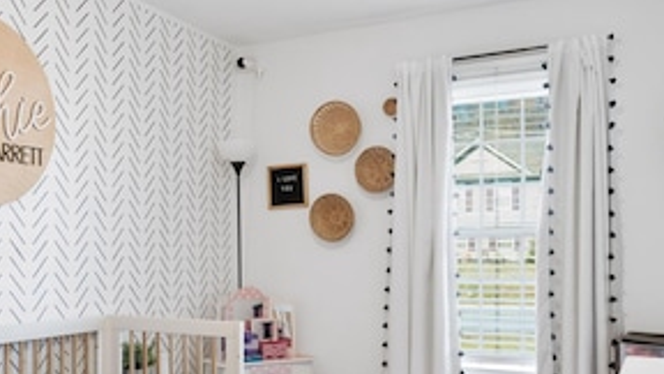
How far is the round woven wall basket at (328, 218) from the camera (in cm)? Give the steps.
Endpoints: (331, 192), (331, 244)
Real span ≈ 29.2 cm
Span in pixels = 244 - 192 = 52 px
Focal length ≈ 670 px
Distance from the camera = focal length * real span / span in pixels = 670 * 29.2 / 52 = 376.2 cm
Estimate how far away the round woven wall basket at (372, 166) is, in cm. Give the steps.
Endpoints: (375, 145), (375, 194)
Real span ≈ 26.5 cm
Span in pixels = 194 - 145 = 49 px
Distance from the camera = focal length * real span / span in pixels = 670 * 26.5 / 49 = 362.3 cm
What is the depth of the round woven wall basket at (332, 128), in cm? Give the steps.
Endpoints: (336, 99), (336, 157)
Real span ≈ 32.3 cm
Span in pixels = 157 - 99 = 58 px
Distance from the camera = focal length * real span / span in pixels = 670 * 32.3 / 58 = 373.1 cm
